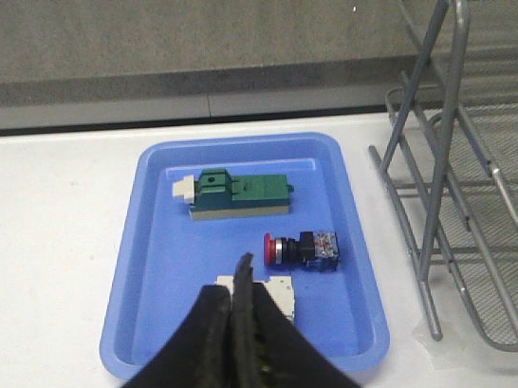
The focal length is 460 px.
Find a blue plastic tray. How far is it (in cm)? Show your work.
Pixel: (172, 255)
Edge pixels: (118, 258), (366, 251)
Apparent size = √((366 − 118)² + (258 − 251)²) = 248 px
True size ≈ 26.0 cm
Distance = focal length × true size / apparent size = 460 × 26.0 / 248 = 48.2 cm
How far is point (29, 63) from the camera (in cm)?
68.0
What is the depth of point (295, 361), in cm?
7.9
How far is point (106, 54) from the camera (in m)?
0.67
